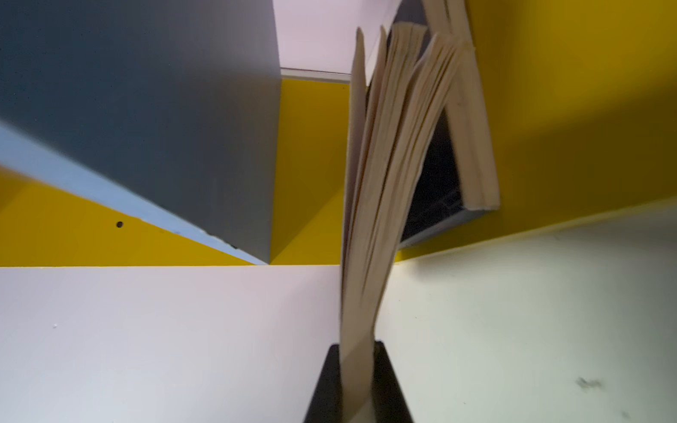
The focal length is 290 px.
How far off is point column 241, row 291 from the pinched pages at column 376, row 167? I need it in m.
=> 0.589m.
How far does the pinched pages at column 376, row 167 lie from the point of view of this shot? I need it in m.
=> 0.083m.
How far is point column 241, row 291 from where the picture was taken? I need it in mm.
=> 610mm.
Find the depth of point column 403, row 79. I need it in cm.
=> 8.7cm.
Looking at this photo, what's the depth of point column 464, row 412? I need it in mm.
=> 171mm.
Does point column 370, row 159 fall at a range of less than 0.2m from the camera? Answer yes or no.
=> Yes.
